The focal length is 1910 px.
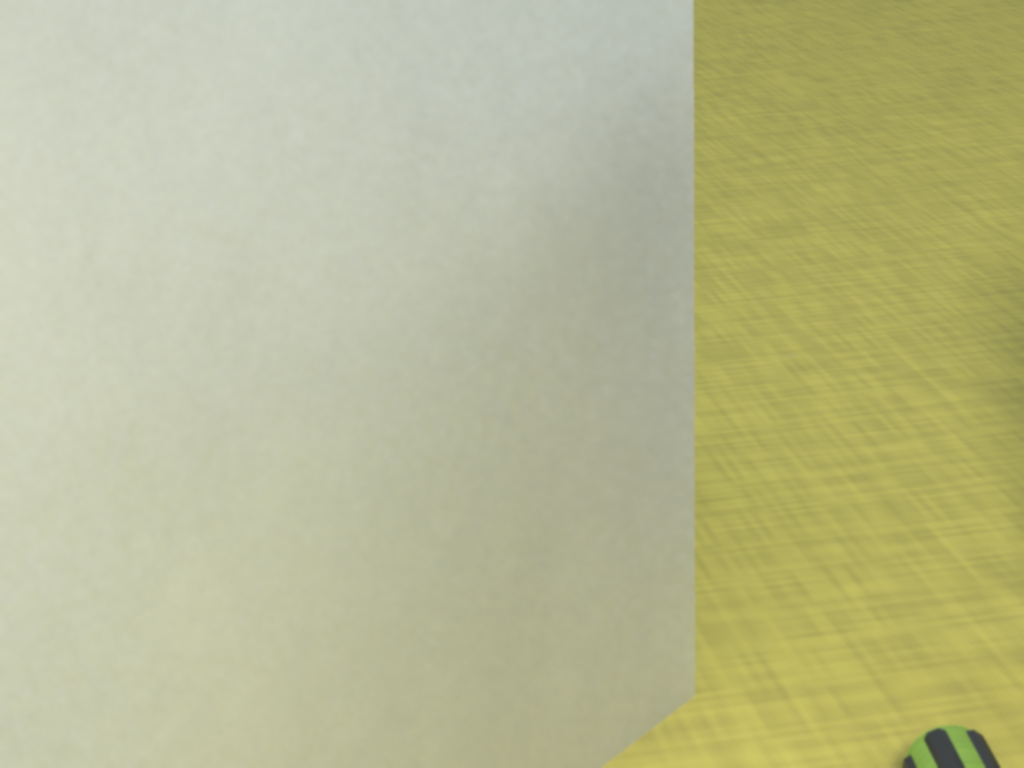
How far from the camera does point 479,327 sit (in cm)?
39.0

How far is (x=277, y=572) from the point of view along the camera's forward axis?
35.7 centimetres

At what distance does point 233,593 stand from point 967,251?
55.7cm

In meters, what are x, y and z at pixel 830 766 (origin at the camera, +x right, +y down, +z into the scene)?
(0.077, 0.092, 0.460)

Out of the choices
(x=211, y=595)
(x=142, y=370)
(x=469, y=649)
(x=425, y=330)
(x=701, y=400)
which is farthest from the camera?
(x=701, y=400)

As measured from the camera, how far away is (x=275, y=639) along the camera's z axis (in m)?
0.36

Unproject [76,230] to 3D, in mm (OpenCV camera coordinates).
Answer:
(-69, -24, 303)

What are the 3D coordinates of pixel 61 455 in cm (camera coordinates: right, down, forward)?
(-7.3, 1.2, 31.0)

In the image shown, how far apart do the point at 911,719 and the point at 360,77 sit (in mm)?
230

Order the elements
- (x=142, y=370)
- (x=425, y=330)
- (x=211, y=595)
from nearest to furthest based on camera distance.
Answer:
(x=142, y=370) → (x=211, y=595) → (x=425, y=330)

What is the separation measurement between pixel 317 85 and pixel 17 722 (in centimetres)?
12.1

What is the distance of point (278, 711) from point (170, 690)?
30mm

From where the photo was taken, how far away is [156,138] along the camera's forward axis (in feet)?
1.02

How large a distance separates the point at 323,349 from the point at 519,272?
5.9cm

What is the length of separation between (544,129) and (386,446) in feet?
0.24

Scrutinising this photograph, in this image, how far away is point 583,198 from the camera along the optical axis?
0.41 metres

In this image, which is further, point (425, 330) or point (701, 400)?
point (701, 400)

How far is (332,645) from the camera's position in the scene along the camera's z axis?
373mm

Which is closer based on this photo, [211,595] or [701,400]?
[211,595]

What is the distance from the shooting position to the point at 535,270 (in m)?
0.40

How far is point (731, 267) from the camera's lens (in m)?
0.83

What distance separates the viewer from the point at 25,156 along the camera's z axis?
29.2 cm

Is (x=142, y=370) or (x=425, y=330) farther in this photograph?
(x=425, y=330)
